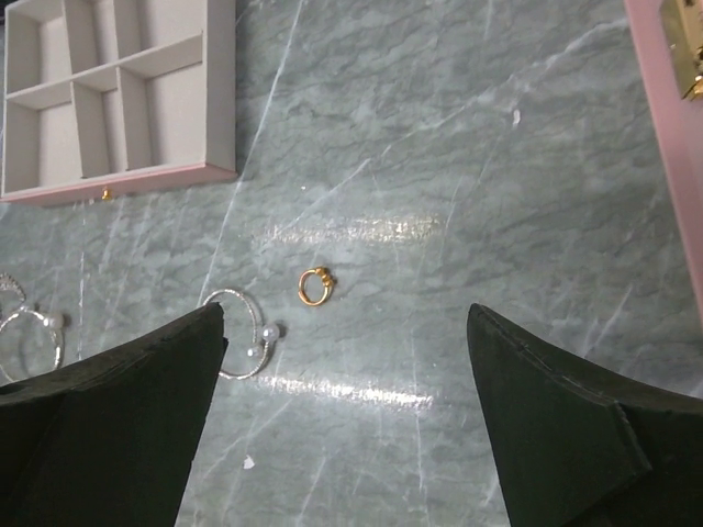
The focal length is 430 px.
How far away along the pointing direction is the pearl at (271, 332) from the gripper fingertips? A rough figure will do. About 2 in.
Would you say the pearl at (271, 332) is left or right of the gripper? Easy: left.
